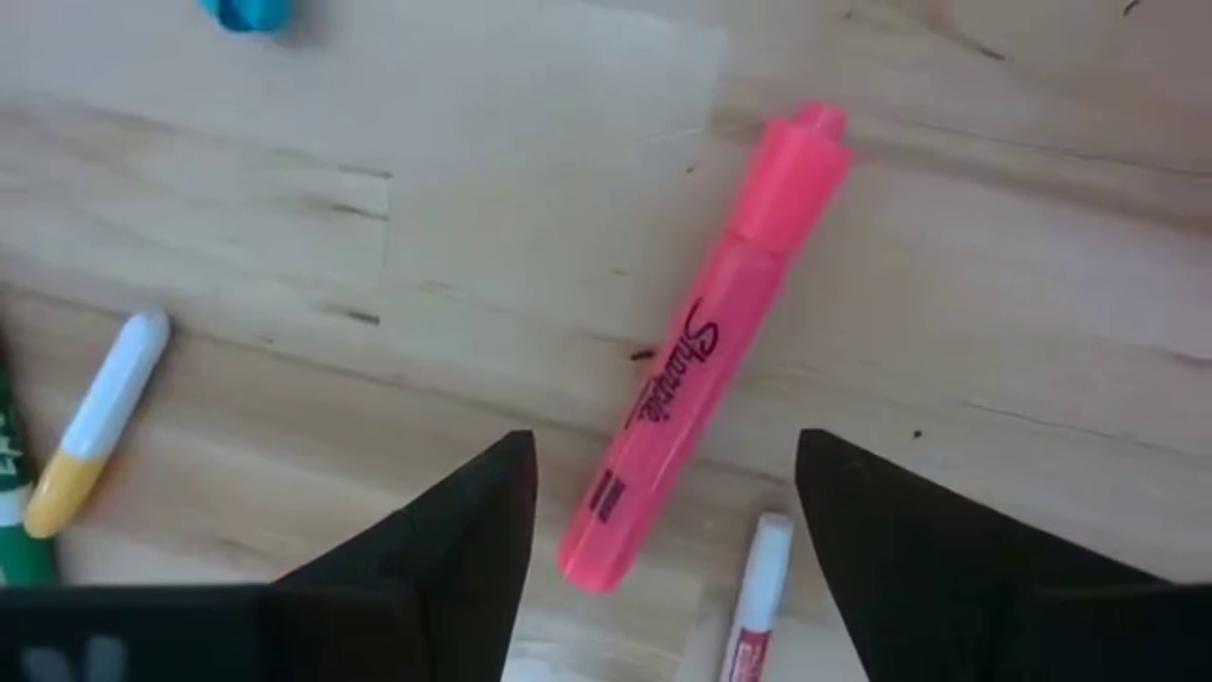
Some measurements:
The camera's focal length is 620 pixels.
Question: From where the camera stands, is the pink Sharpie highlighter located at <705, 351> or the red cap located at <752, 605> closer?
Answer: pink Sharpie highlighter

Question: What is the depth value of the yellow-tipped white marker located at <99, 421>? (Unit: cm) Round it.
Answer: 17

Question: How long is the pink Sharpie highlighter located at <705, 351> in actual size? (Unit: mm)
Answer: 123

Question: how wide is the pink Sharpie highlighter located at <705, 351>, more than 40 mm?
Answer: no

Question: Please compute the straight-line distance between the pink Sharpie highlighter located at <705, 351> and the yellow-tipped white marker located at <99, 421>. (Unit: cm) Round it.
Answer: 17

